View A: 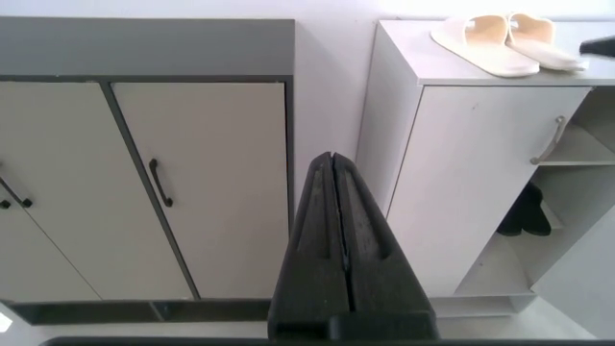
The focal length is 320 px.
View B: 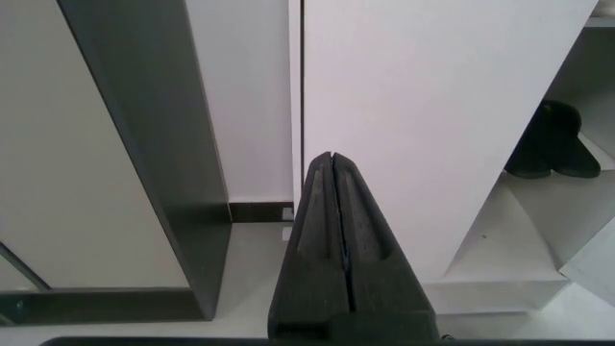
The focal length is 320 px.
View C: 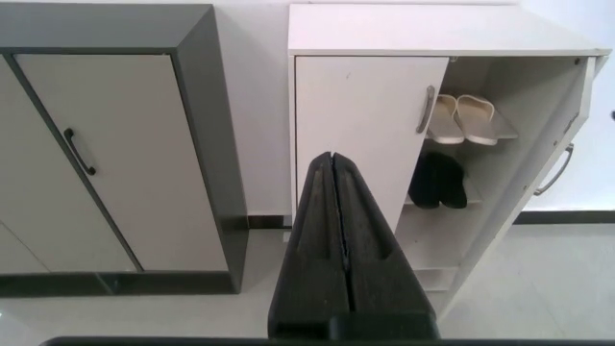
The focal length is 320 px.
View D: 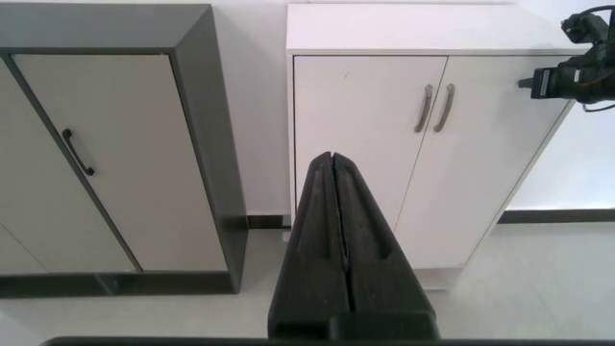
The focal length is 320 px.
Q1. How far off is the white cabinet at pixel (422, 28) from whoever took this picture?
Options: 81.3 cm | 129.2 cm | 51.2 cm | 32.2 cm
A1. 51.2 cm

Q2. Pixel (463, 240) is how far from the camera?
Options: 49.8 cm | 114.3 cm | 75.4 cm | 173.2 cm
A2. 75.4 cm

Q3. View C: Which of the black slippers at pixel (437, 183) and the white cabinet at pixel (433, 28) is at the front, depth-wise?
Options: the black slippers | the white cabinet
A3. the white cabinet

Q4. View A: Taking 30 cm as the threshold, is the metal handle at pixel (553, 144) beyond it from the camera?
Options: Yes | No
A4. Yes

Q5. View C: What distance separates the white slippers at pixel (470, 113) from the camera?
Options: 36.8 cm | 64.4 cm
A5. 64.4 cm

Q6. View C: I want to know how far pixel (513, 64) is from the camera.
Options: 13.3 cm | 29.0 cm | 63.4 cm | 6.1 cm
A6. 63.4 cm

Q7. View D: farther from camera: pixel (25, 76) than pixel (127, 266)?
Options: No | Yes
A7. No

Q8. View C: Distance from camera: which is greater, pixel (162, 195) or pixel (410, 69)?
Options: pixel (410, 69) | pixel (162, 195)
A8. pixel (162, 195)

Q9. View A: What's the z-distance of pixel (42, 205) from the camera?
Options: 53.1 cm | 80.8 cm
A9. 53.1 cm

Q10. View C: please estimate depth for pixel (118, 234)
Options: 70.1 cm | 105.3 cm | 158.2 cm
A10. 70.1 cm

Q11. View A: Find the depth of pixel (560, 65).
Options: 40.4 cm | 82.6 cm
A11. 40.4 cm

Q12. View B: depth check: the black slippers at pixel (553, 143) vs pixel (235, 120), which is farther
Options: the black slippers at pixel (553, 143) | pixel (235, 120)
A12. pixel (235, 120)

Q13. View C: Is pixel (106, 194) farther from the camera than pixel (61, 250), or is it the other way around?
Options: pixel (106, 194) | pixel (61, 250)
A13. pixel (61, 250)

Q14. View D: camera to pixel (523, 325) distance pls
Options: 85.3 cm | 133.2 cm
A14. 85.3 cm

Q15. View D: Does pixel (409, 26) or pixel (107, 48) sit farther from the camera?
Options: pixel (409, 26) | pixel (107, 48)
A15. pixel (409, 26)

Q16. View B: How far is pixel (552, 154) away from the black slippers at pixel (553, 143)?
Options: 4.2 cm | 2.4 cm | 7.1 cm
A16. 2.4 cm

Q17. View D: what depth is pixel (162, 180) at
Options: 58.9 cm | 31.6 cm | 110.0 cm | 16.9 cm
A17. 58.9 cm

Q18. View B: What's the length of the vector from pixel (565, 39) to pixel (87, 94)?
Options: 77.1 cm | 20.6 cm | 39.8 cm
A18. 39.8 cm

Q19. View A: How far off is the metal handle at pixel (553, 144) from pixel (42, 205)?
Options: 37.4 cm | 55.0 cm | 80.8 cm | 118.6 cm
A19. 80.8 cm

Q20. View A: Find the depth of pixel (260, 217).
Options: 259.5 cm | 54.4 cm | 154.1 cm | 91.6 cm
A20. 54.4 cm

